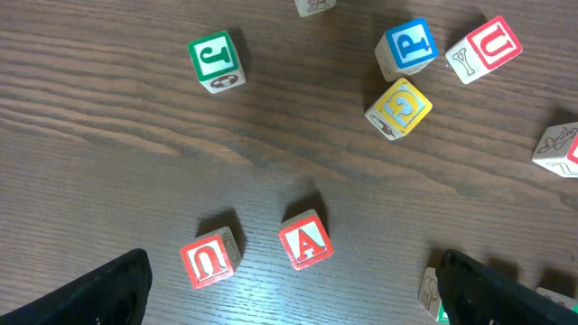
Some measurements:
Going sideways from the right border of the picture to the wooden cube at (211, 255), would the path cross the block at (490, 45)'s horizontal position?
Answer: yes
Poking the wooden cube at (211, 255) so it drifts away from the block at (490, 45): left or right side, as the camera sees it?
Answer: right
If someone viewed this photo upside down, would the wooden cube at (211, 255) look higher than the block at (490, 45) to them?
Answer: yes
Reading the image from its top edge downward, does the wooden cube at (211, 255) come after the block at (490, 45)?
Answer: yes
